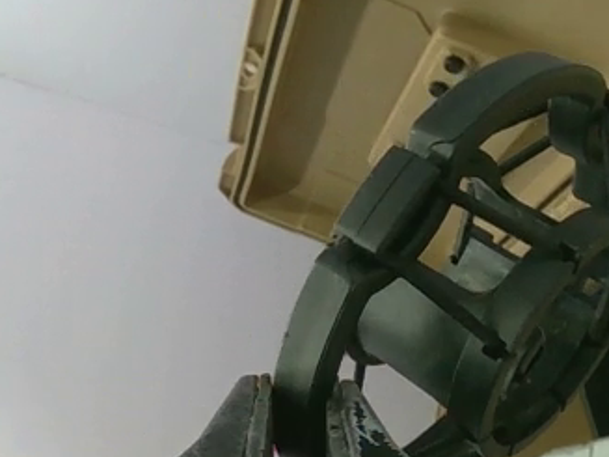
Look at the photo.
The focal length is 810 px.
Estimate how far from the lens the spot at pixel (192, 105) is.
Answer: 81.1 centimetres
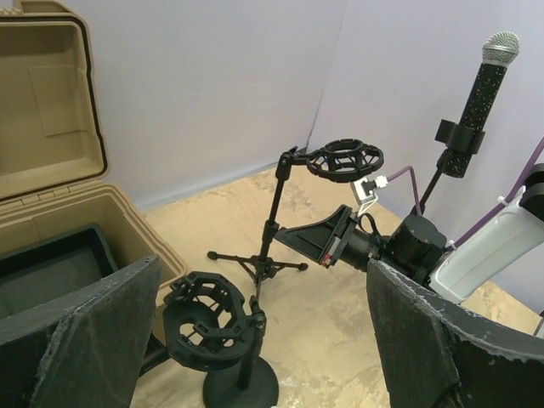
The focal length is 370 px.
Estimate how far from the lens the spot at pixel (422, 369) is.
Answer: 9.0 centimetres
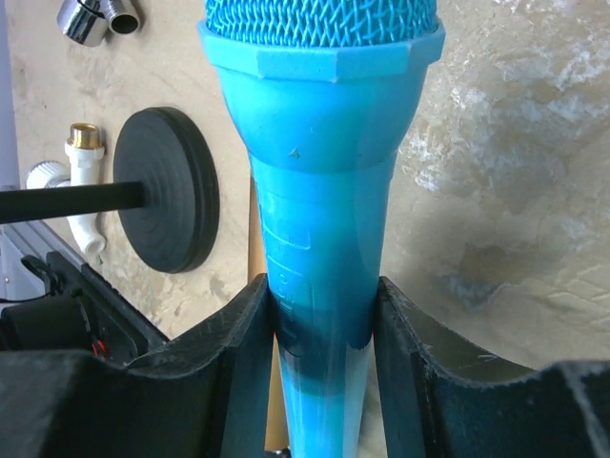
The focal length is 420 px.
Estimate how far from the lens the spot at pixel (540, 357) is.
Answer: 13.6 centimetres
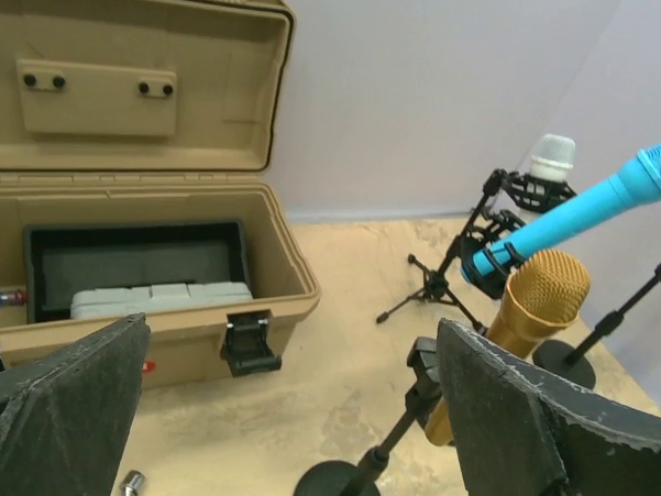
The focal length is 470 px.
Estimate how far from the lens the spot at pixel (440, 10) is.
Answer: 74.1 centimetres
